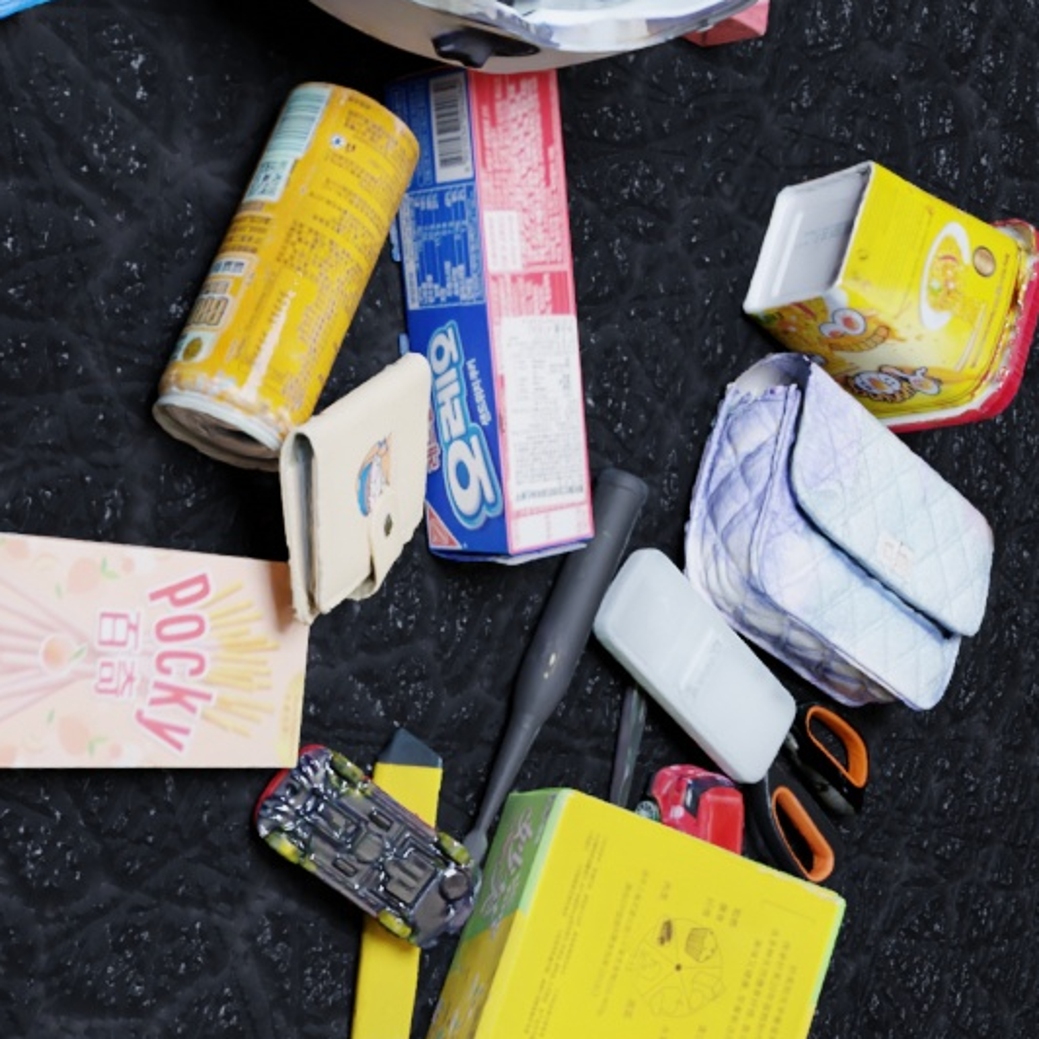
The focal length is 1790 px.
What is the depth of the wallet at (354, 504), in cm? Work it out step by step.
Edges: (422, 356), (303, 622)
True size ≈ 11.8 cm
Size in the image = sqrt((422 - 303)^2 + (622 - 356)^2) = 291 px
Distance from the camera = focal length * true size / size in the image = 1790 * 11.8 / 291 = 72.6 cm
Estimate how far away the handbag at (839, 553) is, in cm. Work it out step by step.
Edges: (706, 440), (954, 668)
True size ≈ 17.9 cm
Size in the image = sqrt((954 - 706)^2 + (668 - 440)^2) = 337 px
Distance from the camera = focal length * true size / size in the image = 1790 * 17.9 / 337 = 95.1 cm
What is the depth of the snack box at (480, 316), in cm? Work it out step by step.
Edges: (470, 71), (511, 562)
True size ≈ 21.4 cm
Size in the image = sqrt((511 - 470)^2 + (562 - 71)^2) = 493 px
Distance from the camera = focal length * true size / size in the image = 1790 * 21.4 / 493 = 77.7 cm
